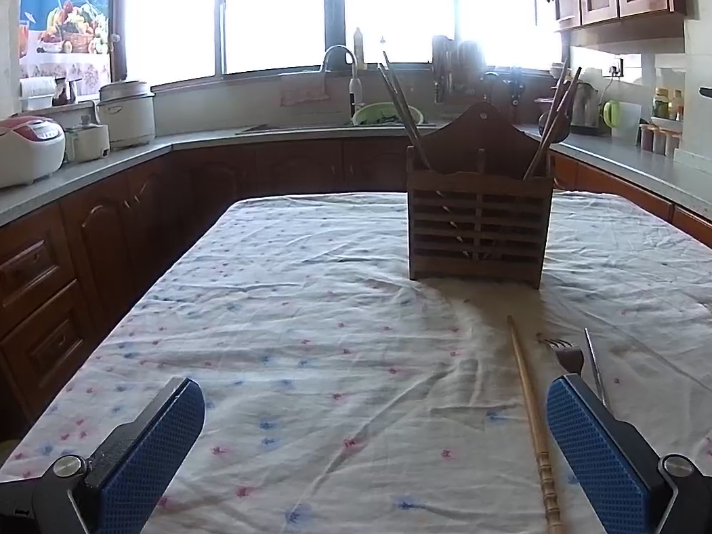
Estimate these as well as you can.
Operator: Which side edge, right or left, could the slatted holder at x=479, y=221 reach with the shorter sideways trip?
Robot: Right
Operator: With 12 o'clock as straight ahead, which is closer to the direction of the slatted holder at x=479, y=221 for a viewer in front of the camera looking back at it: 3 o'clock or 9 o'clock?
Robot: 9 o'clock
